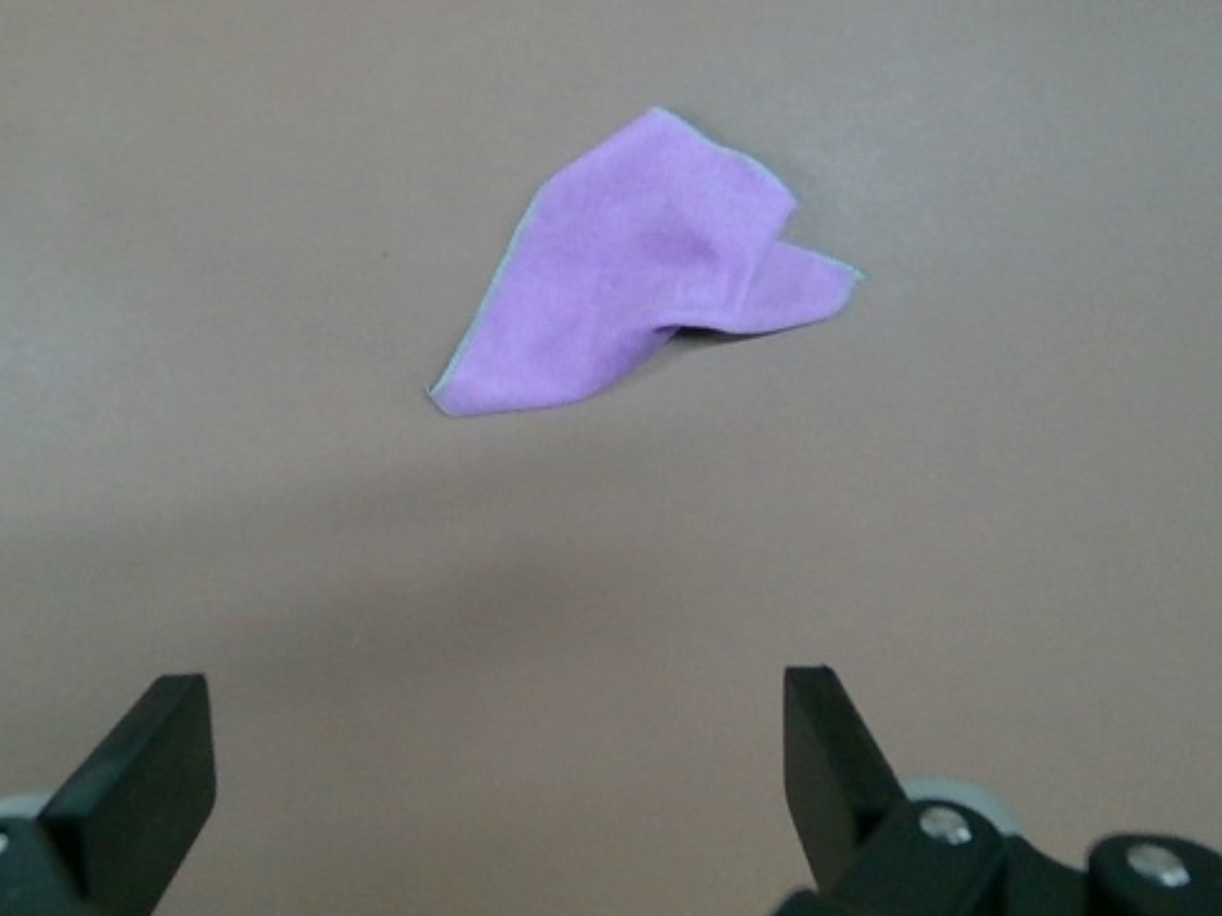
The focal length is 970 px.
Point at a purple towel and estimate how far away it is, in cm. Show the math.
Location: (648, 239)
Edges: (585, 153), (651, 356)
Size in pixels = sqrt((651 - 585)^2 + (356 - 153)^2) = 213 px
Actual size ≈ 13.2 cm
Depth = focal length * actual size / size in pixels = 970 * 13.2 / 213 = 60.1 cm
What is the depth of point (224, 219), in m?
0.619
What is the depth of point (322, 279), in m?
0.616
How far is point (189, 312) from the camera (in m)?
0.622
